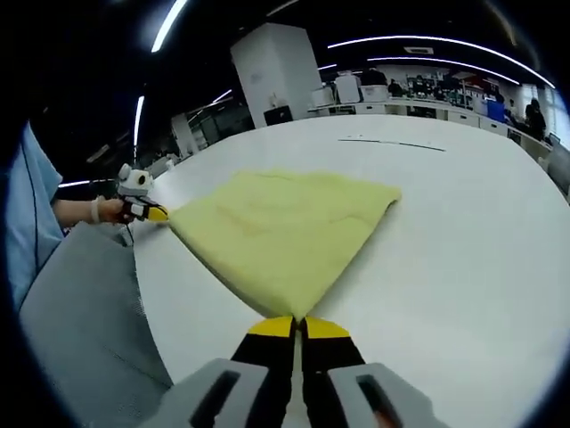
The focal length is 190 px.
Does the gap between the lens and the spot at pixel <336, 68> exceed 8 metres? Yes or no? no
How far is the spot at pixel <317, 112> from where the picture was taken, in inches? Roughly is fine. The spot at pixel <317, 112> sits about 101 inches away.
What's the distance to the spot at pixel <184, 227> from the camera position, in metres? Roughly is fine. Roughly 0.28 metres.
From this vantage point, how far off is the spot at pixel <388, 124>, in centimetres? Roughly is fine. Roughly 54 centimetres.
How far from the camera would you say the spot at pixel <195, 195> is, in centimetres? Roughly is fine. Approximately 43 centimetres.
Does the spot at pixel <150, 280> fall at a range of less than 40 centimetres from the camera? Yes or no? yes
